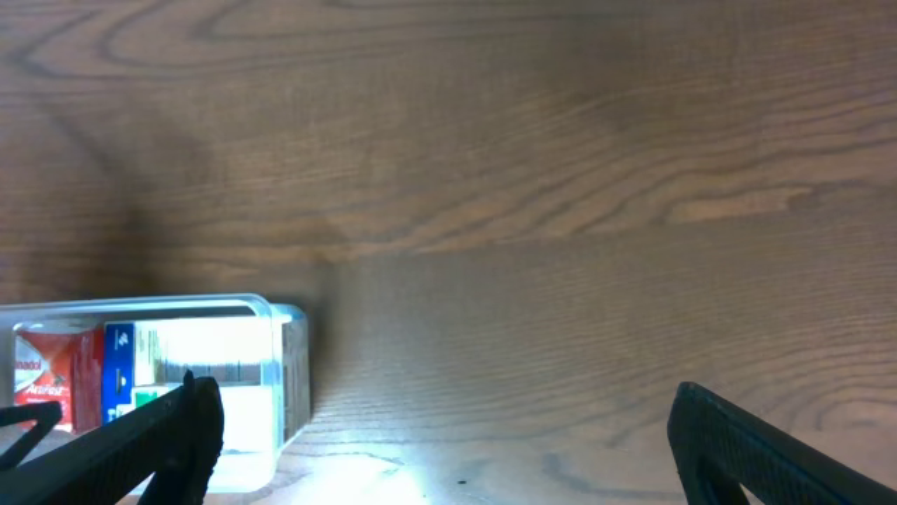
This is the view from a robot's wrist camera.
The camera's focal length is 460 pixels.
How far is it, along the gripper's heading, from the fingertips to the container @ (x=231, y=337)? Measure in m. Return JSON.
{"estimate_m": 0.241}

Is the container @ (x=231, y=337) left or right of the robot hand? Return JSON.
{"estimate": "left"}

